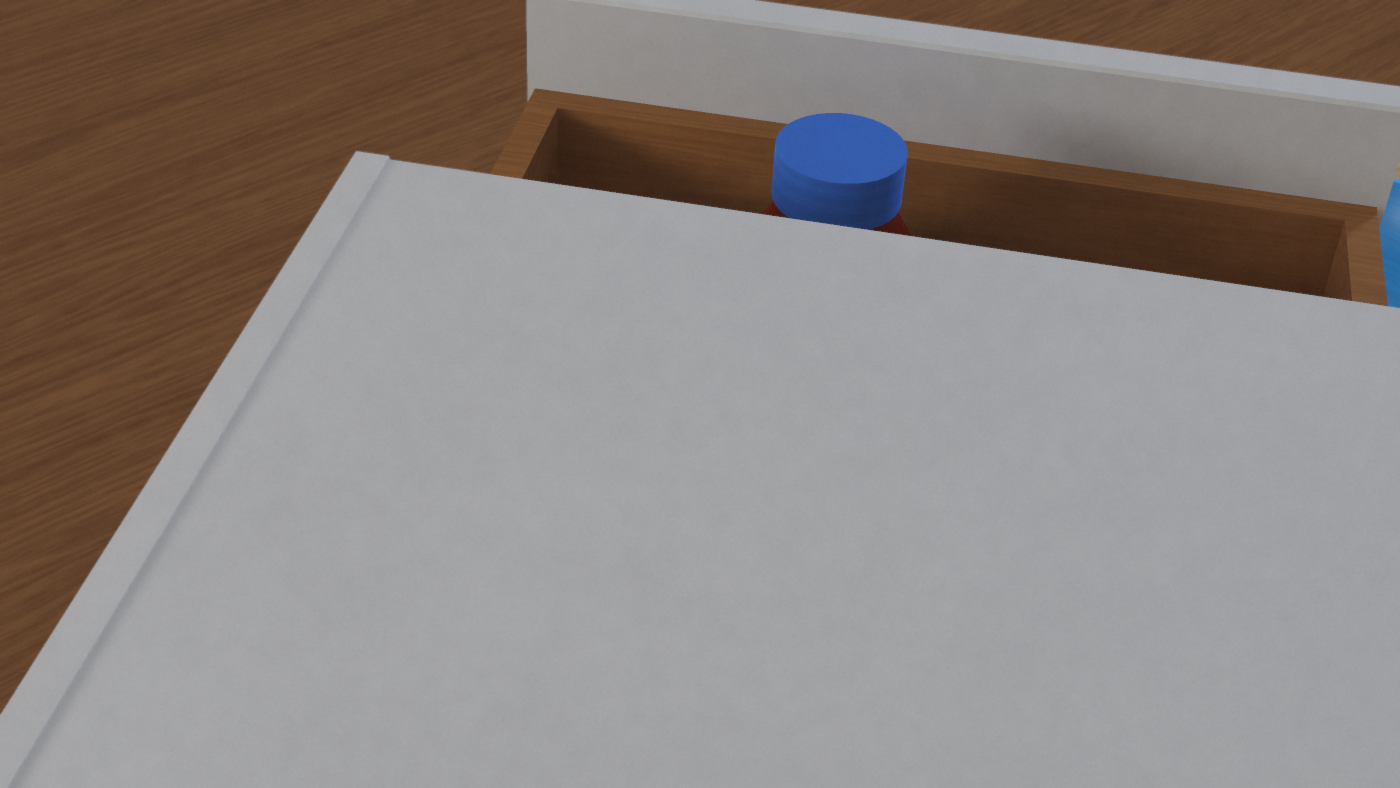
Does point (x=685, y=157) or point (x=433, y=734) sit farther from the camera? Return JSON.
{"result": "point (x=685, y=157)"}
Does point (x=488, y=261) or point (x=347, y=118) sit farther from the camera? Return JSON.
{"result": "point (x=347, y=118)"}
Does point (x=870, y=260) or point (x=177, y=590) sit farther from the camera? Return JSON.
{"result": "point (x=870, y=260)"}
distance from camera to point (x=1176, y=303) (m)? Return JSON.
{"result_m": 0.398}
